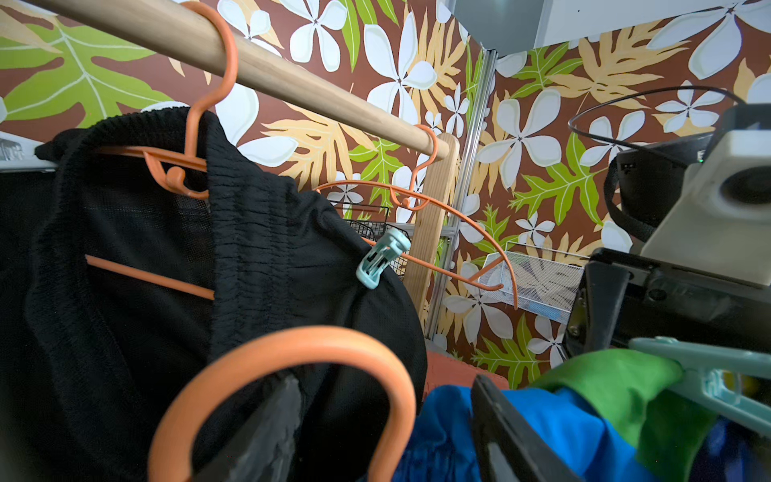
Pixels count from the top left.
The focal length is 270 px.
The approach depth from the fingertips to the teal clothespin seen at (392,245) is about 6.0 centimetres.
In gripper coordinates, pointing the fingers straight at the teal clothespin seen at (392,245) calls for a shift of 0.4 centimetres right and 2.3 centimetres up.
